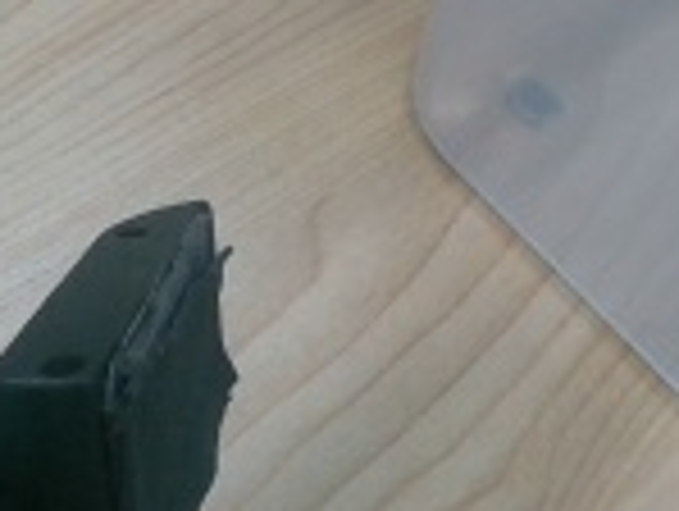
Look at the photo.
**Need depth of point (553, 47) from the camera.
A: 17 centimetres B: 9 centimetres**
A: 17 centimetres

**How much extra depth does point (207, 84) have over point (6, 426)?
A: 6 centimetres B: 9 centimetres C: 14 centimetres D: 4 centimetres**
C: 14 centimetres

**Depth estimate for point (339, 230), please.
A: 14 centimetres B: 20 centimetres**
B: 20 centimetres

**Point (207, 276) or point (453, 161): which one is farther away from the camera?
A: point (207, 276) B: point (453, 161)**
B: point (453, 161)

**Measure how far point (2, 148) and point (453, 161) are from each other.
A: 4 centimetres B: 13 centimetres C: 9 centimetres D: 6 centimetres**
C: 9 centimetres

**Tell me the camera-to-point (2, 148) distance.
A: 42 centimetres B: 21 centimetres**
B: 21 centimetres

